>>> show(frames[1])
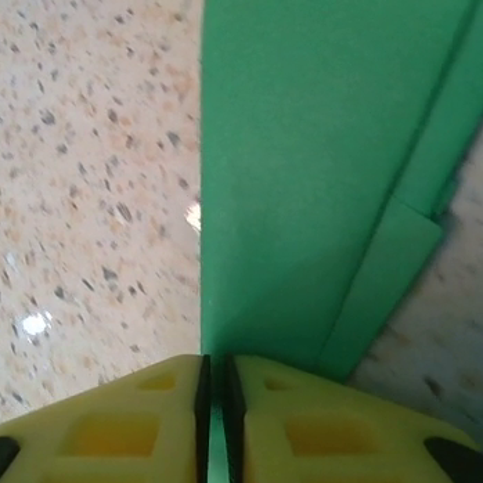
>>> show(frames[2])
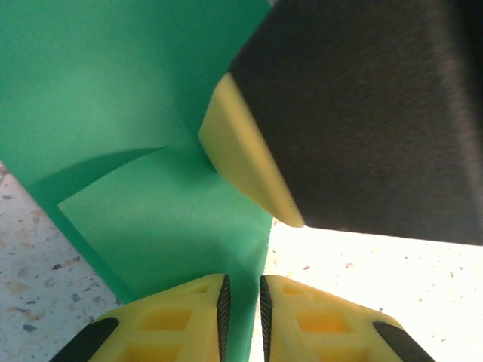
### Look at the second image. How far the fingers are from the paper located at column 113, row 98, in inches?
around 2.8 in

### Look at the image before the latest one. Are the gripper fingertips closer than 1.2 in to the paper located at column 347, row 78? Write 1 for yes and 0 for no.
0

